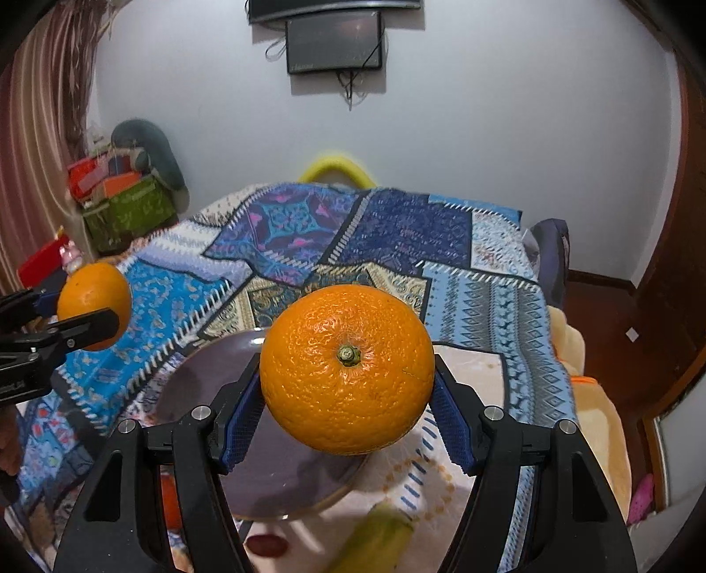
Input: Does point column 197, row 204 sit beyond the 200 cm mark from the camera? Reply YES or NO.
Output: NO
Input: What's the straight distance from point column 297, row 149 over to the purple plate at column 282, row 475? Roughly is fine.
Output: about 126 cm
Input: Is point column 315, row 121 nearer the camera than the purple plate at column 282, row 475, or is it the reverse?
Output: the purple plate at column 282, row 475
Input: Is point column 297, row 149 in front of point column 356, row 409, as seen from the camera? Reply YES or NO.
Output: NO
Input: I'm wondering how far point column 356, row 409 is from point column 283, row 101. Roughly is fine.
Output: about 130 cm
Input: Hey, which is nearer the camera, point column 567, row 263 or point column 223, row 184?
Output: point column 567, row 263
